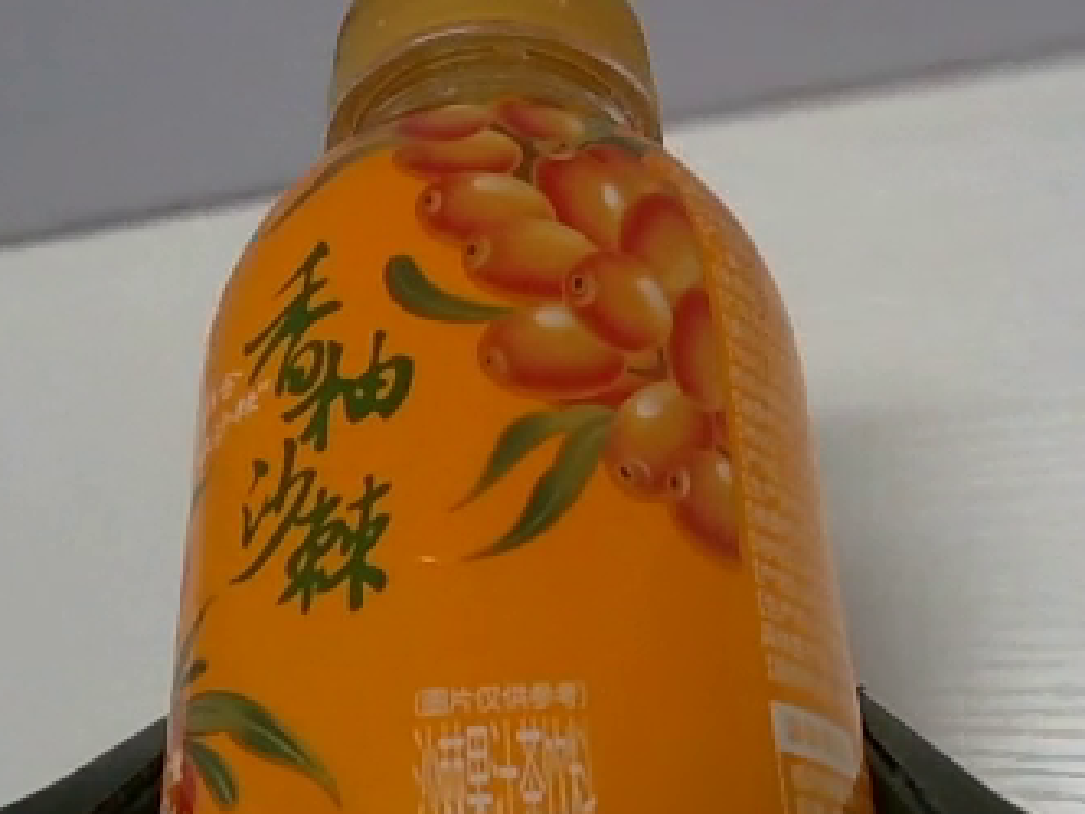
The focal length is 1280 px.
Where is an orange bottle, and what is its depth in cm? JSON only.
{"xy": [514, 776], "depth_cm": 8.9}
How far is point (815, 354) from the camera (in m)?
0.269
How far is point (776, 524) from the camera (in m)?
0.109
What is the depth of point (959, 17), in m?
0.258
